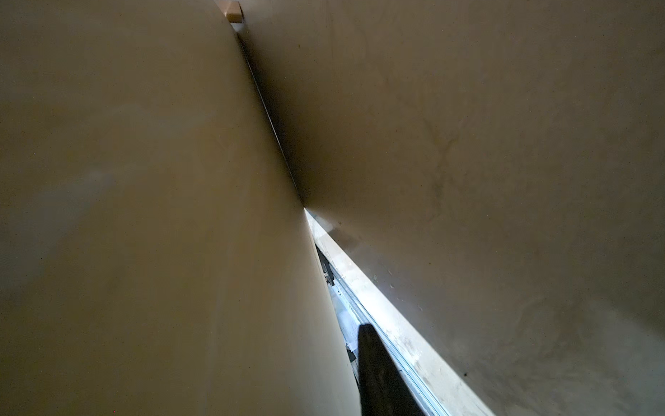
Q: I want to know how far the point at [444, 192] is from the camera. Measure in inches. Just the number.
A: 4.3
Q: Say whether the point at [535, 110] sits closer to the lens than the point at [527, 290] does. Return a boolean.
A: True
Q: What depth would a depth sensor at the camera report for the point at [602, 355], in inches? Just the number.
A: 3.1
